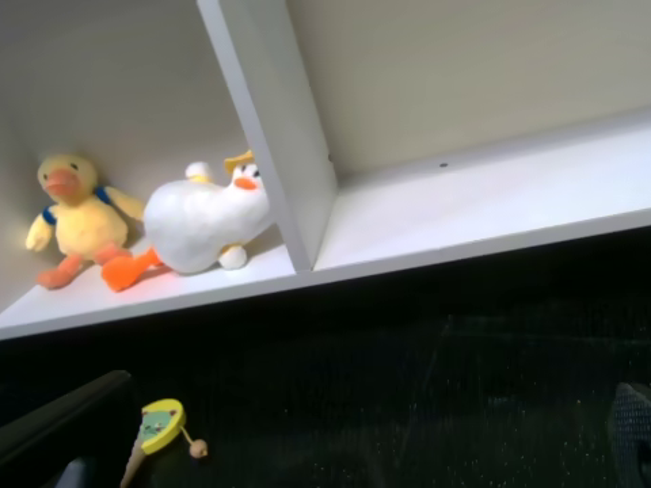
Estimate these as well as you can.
Find which of the rattle at <163, 423> and the spot at <58, 388> lies farther from the camera.
=> spot at <58, 388>
Which is nearer to the camera, would you say: the spot at <635, 434> or the spot at <606, 304>?
=> spot at <635, 434>
checking depth order, the spot at <640, 443> or the spot at <315, 311> nearer the camera?
=> spot at <640, 443>
